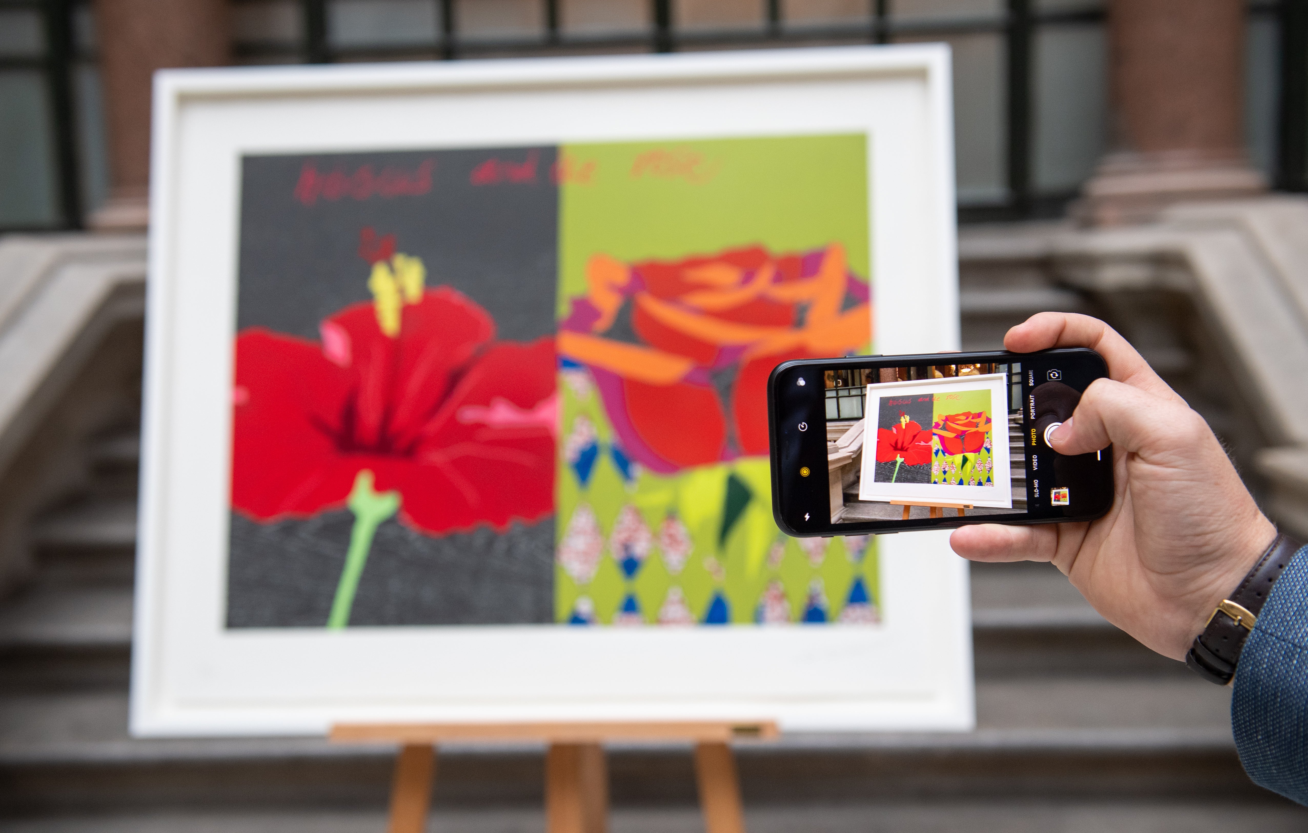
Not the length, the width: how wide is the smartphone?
7 centimeters

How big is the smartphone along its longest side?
14 centimeters

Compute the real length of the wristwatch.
6 centimeters

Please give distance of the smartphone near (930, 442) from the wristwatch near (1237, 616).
13 centimeters

